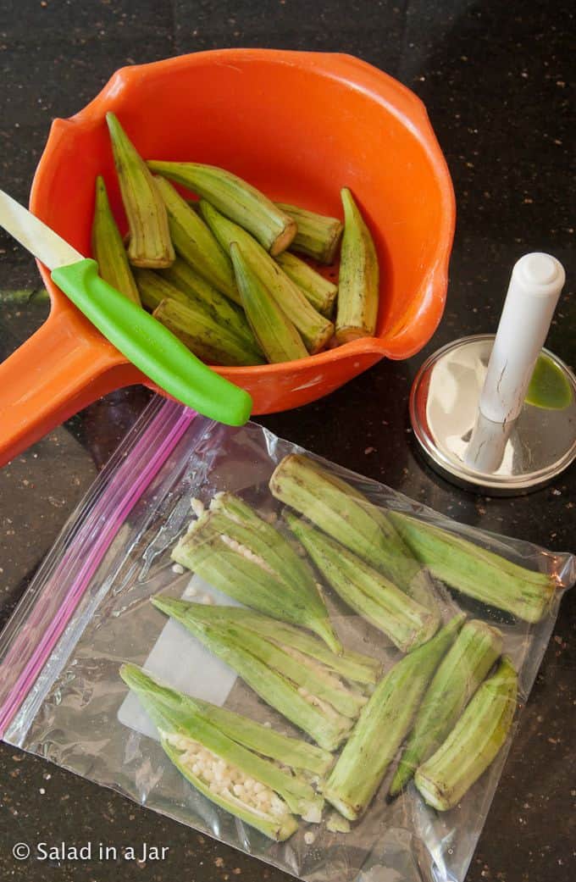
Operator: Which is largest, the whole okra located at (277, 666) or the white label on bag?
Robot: the whole okra
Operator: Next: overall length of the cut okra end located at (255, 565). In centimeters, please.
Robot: 8.7 centimeters
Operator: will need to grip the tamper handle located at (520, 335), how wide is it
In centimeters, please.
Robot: 1.9 centimeters
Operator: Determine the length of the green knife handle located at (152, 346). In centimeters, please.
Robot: 10.0 centimeters
